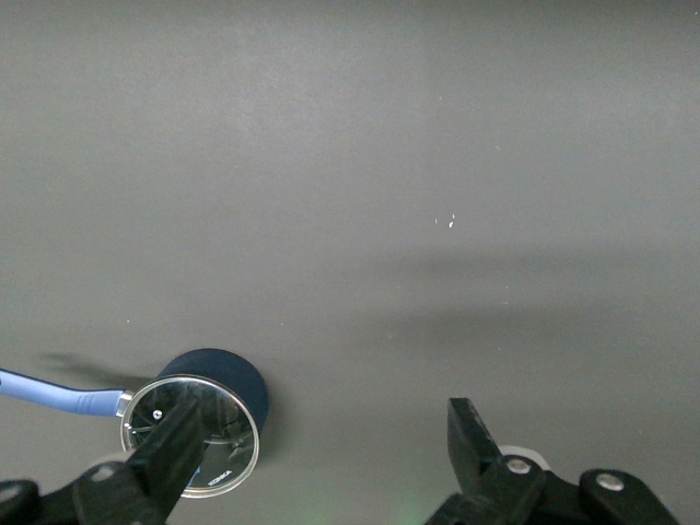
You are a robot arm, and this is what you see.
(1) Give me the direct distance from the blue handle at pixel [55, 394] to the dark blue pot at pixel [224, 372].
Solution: 200 millimeters
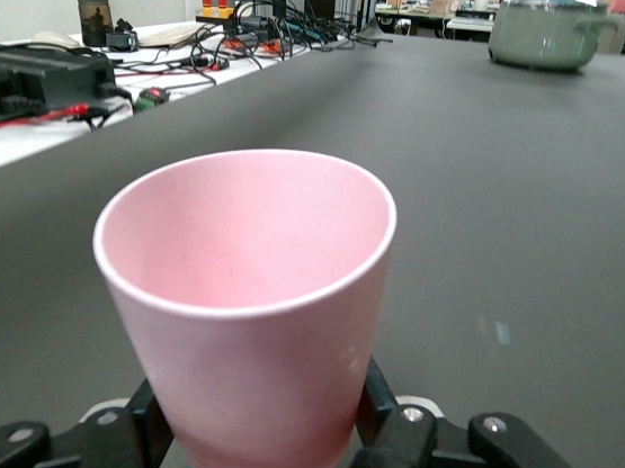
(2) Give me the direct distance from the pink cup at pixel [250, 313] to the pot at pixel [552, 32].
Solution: 1182 millimeters
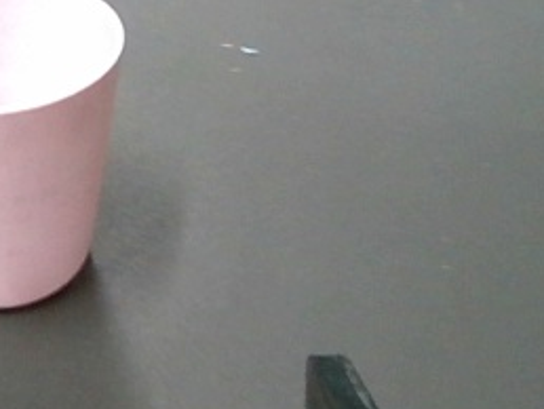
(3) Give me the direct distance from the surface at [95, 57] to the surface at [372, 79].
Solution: 171 millimeters
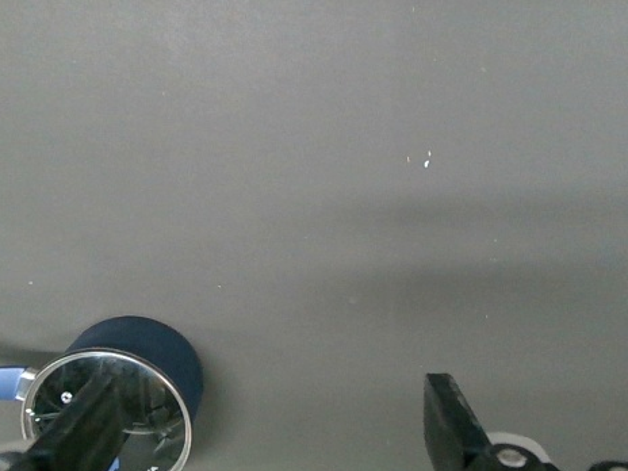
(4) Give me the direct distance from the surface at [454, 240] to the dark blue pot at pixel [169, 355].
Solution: 324 millimeters
